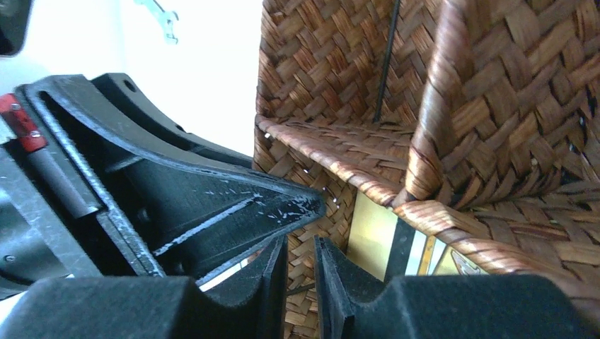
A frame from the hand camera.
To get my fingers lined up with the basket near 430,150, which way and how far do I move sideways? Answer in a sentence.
In the left-right direction, the basket near 430,150 is displaced from the claw by 1.3 inches to the right.
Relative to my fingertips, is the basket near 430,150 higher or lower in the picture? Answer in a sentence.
In the picture, the basket near 430,150 appears higher than the fingertips.
